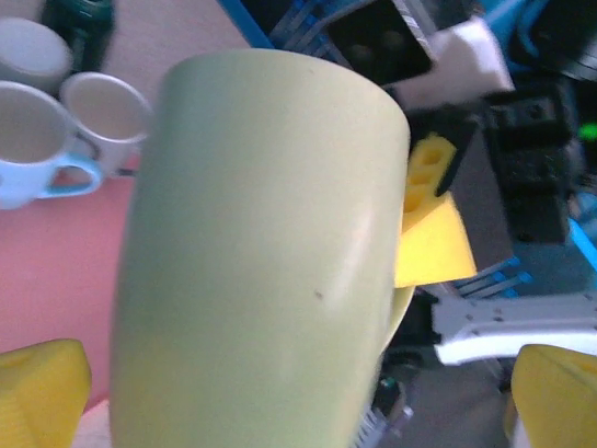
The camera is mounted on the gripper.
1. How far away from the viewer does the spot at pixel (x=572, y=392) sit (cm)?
About 7.6 cm
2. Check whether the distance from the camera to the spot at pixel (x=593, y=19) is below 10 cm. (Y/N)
N
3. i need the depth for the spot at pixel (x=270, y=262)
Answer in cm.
About 9.2 cm
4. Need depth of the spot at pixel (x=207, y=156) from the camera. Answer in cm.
About 9.7 cm
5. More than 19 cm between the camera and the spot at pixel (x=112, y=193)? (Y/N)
Y
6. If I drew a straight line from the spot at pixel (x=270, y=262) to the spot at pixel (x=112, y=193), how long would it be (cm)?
About 43.8 cm
